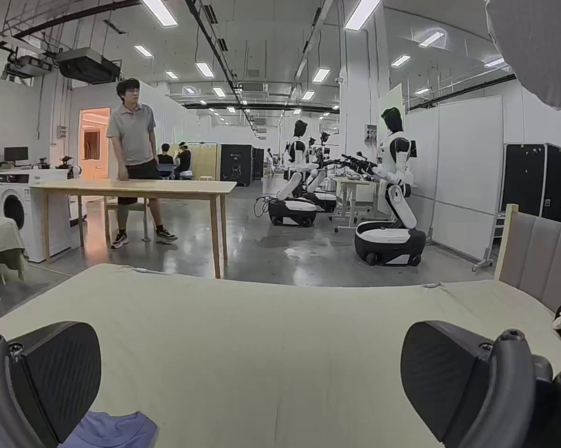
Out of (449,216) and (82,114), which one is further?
(82,114)

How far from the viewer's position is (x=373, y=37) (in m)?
4.986

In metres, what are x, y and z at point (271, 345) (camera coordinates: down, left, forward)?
(0.346, 0.021, 0.721)

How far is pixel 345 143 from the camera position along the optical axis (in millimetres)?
5650

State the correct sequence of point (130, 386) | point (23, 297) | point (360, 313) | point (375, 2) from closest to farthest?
point (130, 386) < point (360, 313) < point (23, 297) < point (375, 2)

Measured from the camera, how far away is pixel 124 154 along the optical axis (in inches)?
94.18

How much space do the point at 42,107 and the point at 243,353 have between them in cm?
813.9

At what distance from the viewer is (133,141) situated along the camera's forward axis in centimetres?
237.4

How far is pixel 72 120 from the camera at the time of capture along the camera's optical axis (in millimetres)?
5585

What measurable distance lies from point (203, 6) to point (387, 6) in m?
4.654

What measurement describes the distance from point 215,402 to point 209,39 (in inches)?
244.78

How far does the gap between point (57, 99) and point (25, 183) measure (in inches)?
231.79

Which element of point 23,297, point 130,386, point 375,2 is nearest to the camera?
point 130,386

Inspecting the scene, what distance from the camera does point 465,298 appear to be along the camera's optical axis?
3.130 ft

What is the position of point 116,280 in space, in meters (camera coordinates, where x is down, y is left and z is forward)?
(0.254, 0.674, 0.970)

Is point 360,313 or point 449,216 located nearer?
point 360,313

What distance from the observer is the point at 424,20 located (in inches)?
198.46

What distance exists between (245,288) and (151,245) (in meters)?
2.144

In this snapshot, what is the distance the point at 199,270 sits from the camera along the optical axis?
2267mm

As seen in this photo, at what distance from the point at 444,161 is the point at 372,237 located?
146.7 cm

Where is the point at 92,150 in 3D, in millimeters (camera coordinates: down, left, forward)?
(-1974, 5244, 6064)

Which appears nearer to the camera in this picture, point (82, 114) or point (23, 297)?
point (23, 297)

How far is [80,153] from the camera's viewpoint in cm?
592.4
